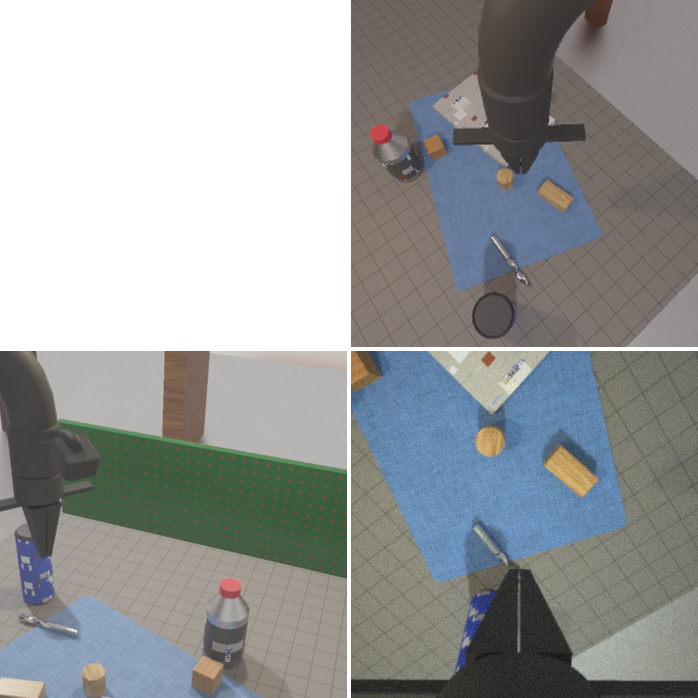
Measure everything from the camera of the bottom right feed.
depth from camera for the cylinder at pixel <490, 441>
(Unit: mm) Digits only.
315

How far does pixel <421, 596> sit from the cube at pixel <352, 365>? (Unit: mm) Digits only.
297

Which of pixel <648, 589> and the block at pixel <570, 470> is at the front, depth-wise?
block at pixel <570, 470>

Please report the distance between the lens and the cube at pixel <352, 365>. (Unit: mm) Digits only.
283

